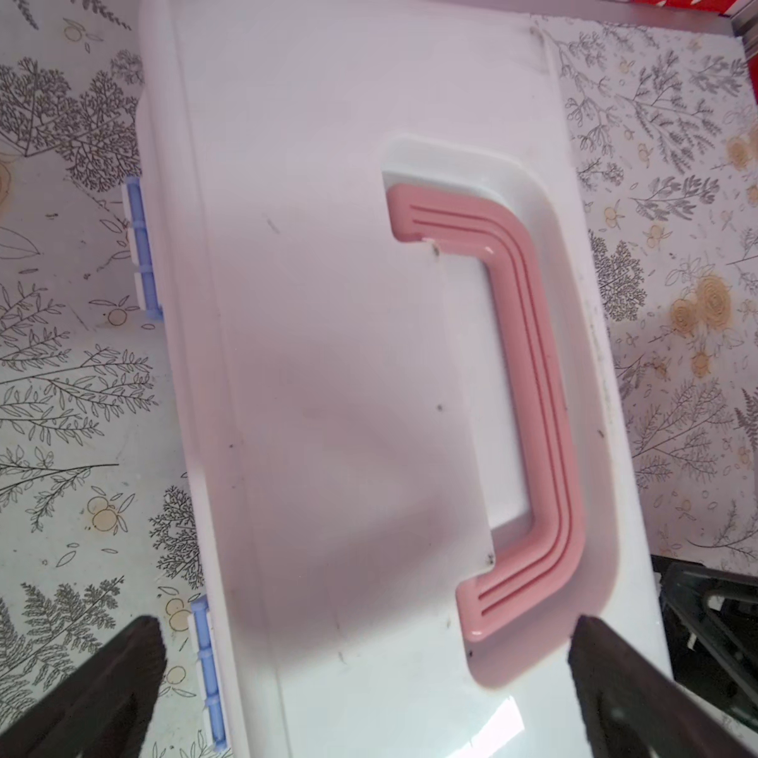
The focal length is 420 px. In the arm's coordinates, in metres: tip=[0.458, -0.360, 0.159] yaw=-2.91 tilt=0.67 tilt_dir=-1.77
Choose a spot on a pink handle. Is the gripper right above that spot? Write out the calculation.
Pink handle: at (537, 393)
Spot straight below the gripper: (347, 612)
Gap right in the picture ≈ 0.066 m
Gap up in the picture ≈ 0.056 m
Picture right, in the arm's axes = (cos(yaw), sin(yaw)) = (cos(-2.91), sin(-2.91)) = (-0.973, -0.230)
Picture up, in the arm's axes = (-sin(yaw), cos(yaw)) = (0.230, -0.973)
Move = gap right × picture right + gap up × picture up = 0.066 × (-0.973, -0.230) + 0.056 × (0.230, -0.973) = (-0.051, -0.070) m
Target = tip + move = (0.458, -0.360) + (-0.051, -0.070) = (0.407, -0.430) m
Distance to move = √((-0.051)² + (-0.070)²) = 0.087 m
Lined up (within 0.02 m)? 0.087 ≥ 0.02, so no
